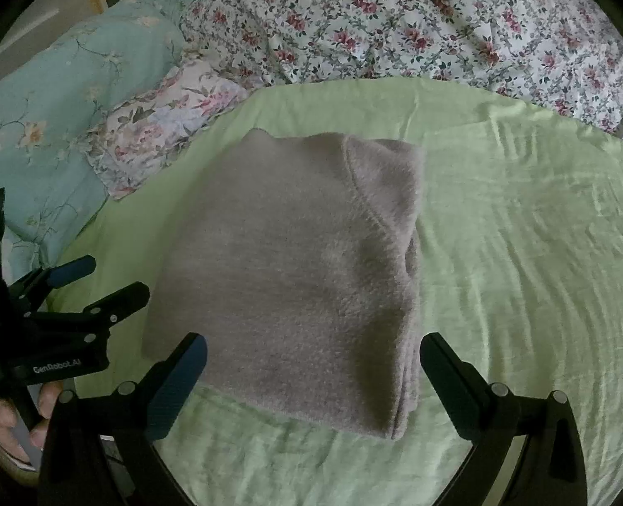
For this image, determine the depth of pixel (313, 296). [inches] Leave out the unit. Answer: 6.9
Could you estimate how far pixel (139, 235) is from the camera (inches)? Leave out the unit. Answer: 14.4
Can you tell how much farther the camera is from pixel (306, 83) than from pixel (134, 360) (inches)? Leave out the unit. Answer: 10.8
Depth to pixel (217, 471), please. [inches] Leave out the unit. Answer: 5.5
Please report the distance between the lens and pixel (401, 191). [inches] Leave out the unit. Answer: 8.3
distance pixel (401, 191) and pixel (313, 296)
[inches] Leave out the unit. Answer: 4.7
Could you estimate how far pixel (278, 160) is from the camera (inches)? Leave out the unit. Answer: 10.9
